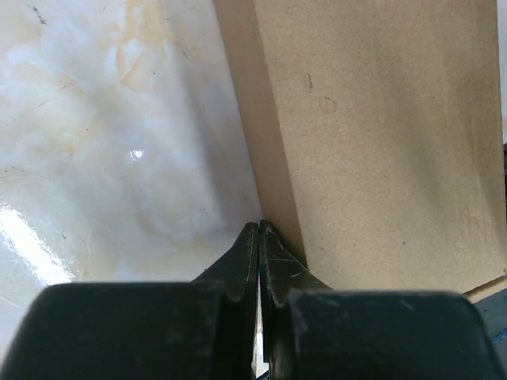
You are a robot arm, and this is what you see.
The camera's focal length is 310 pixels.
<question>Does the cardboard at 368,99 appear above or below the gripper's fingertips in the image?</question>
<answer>In the image, the cardboard at 368,99 is above the gripper's fingertips.</answer>
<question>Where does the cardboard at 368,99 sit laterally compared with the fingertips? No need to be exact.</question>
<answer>4 cm right to line up with the cardboard at 368,99.</answer>
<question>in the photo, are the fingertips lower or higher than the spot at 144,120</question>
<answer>In the photo, the fingertips appear lower than the spot at 144,120.</answer>
